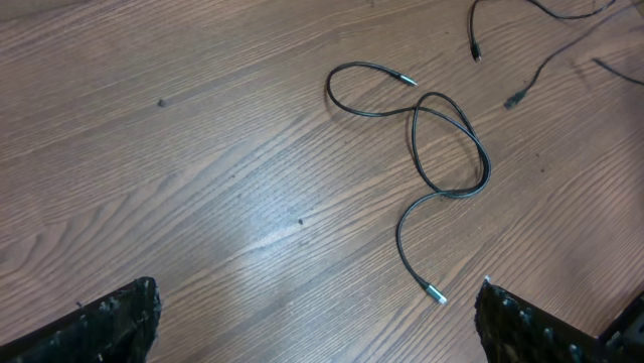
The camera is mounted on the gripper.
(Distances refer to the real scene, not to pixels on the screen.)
Give an estimate of the distance between point [108, 235] and point [262, 64]. No need to be exact.
around 285 mm
When you look at this picture and think about how far things are from the camera, which would you say is nearer, point [449, 292] or point [108, 235]?
point [108, 235]
Please tell me the depth of point [262, 64] as seen from the camera. No need to be exact.
around 451 mm
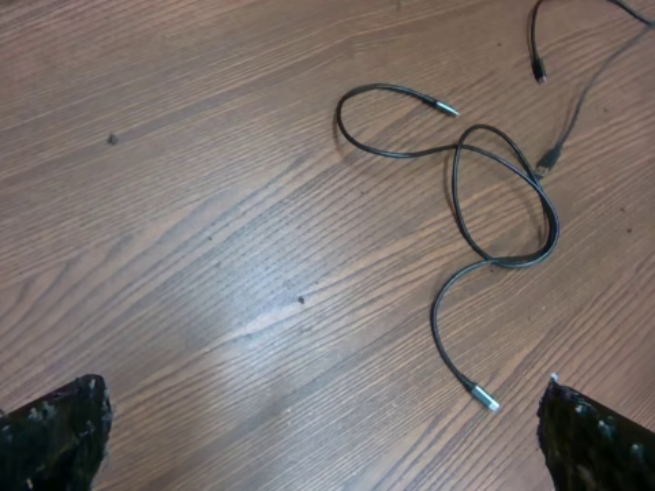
Give an estimate of the distance between point [212, 272] and point [239, 340]. No need to be exact.
around 66 mm
Please tell me the depth of point [212, 272] as seen from the camera. No need to be exact.
around 401 mm
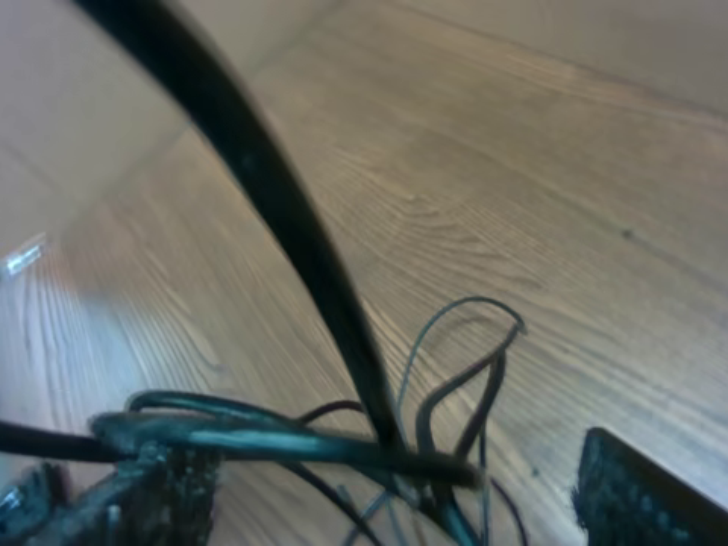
Give an estimate of the distance between point [134, 119] and point [369, 55]. No need to be exact.
around 393 mm
Please tell me the depth of point [724, 307] as seen from the camera. No need to be exact.
around 365 mm
